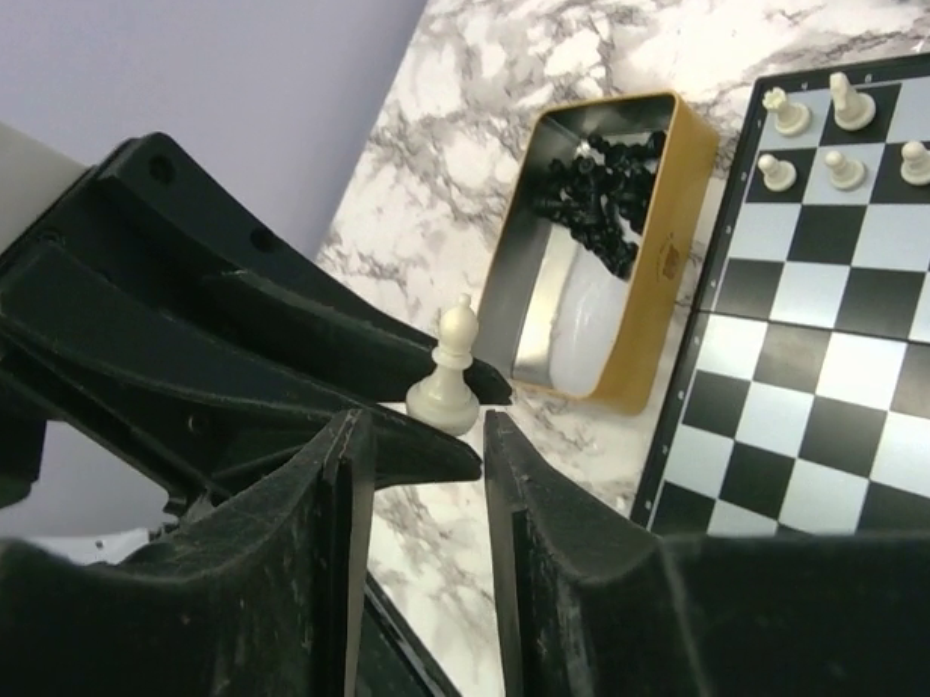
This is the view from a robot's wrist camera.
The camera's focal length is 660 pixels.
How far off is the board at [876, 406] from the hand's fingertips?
About 0.244 m.

